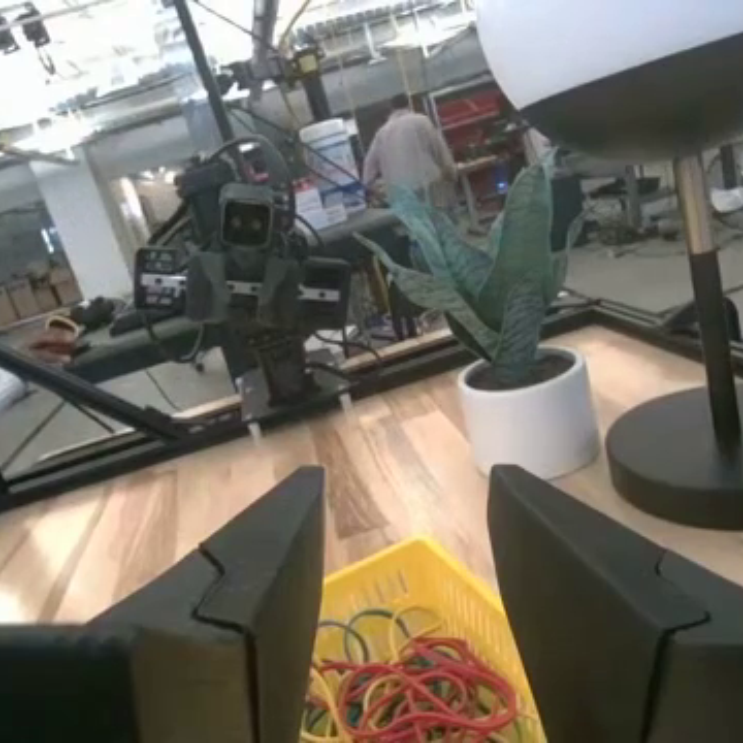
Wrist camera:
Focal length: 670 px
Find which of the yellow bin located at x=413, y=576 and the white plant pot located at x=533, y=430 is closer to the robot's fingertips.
yellow bin
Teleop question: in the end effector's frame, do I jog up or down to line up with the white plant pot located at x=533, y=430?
down
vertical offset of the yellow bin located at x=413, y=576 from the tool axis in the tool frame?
16.9 cm down
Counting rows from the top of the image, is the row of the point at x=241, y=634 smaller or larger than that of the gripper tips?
larger
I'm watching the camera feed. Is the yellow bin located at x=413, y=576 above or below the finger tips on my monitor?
below
